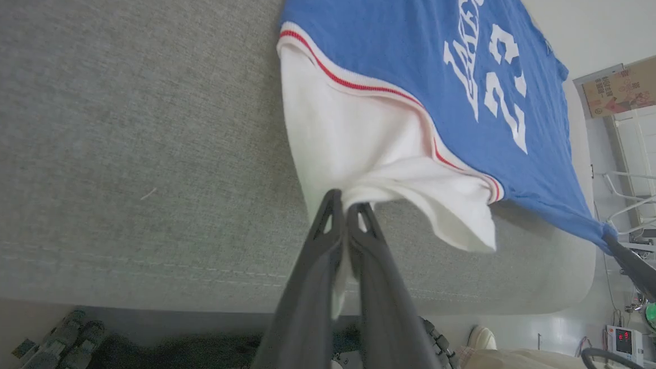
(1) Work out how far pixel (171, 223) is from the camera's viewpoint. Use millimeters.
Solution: 129 millimeters
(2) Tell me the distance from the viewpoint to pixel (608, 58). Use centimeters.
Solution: 123.5 centimeters
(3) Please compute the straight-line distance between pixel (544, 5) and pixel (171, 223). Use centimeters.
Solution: 155.1 centimeters
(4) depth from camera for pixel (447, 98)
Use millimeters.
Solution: 208 millimeters
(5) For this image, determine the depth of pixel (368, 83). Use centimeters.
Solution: 15.9 centimeters
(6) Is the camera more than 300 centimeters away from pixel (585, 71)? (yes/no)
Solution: no
